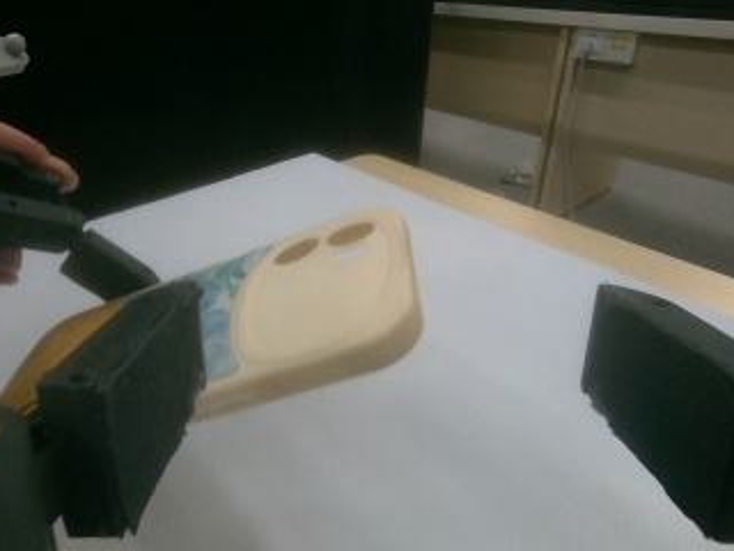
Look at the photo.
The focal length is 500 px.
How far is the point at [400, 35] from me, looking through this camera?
137.4cm

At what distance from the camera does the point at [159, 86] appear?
96.2cm

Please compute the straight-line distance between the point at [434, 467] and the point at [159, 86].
96.2cm

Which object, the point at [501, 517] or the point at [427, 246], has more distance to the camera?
the point at [427, 246]

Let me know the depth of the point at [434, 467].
24.6cm

